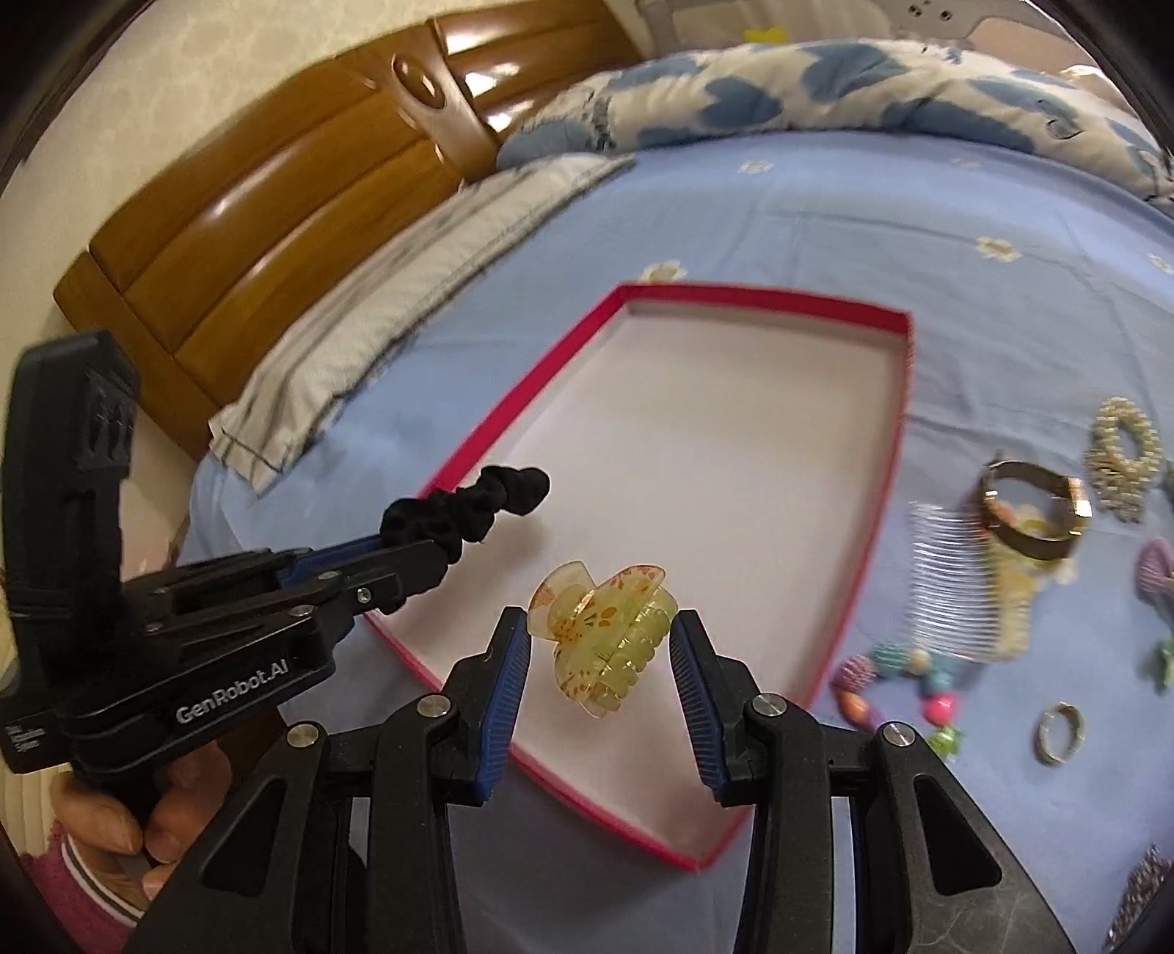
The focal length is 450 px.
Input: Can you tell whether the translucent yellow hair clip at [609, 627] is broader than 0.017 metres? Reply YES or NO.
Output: YES.
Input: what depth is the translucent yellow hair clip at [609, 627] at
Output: 0.116 metres.
